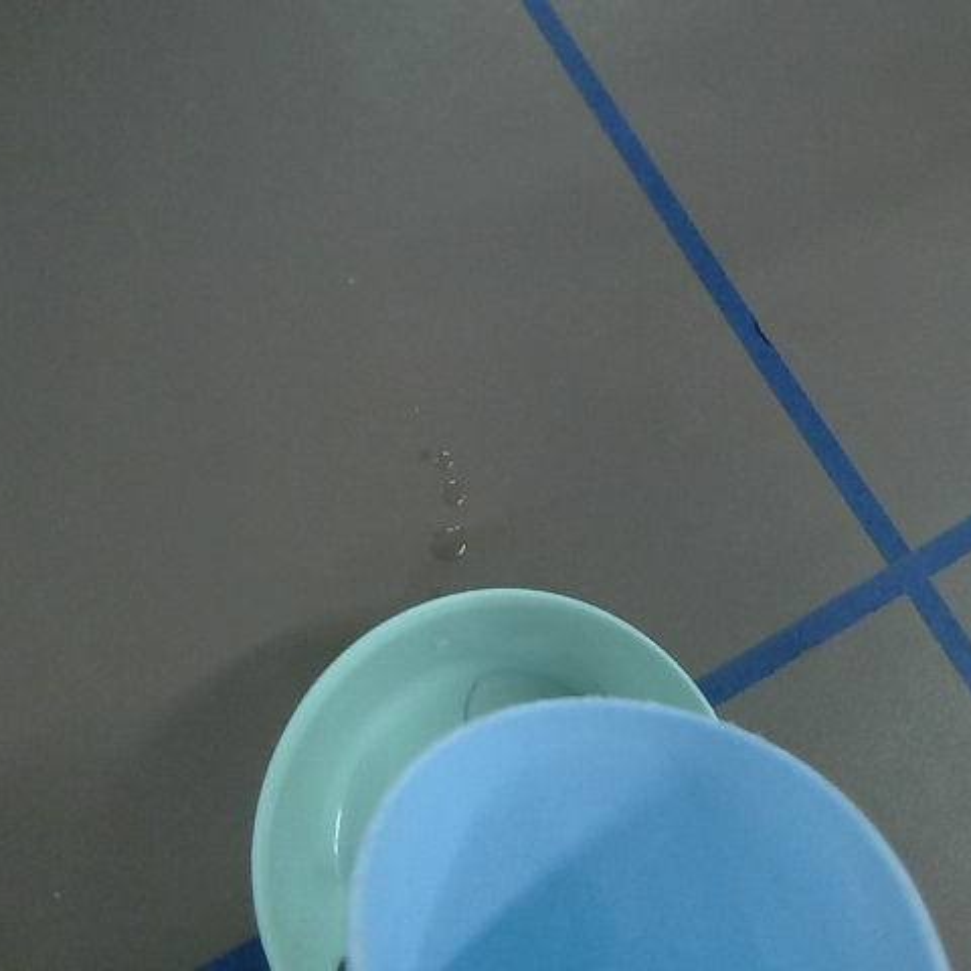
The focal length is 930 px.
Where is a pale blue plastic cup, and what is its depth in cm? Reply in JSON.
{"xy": [601, 834], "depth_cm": 16.1}
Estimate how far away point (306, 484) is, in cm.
29.2
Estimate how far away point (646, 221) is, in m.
0.340
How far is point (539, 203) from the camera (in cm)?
33.7
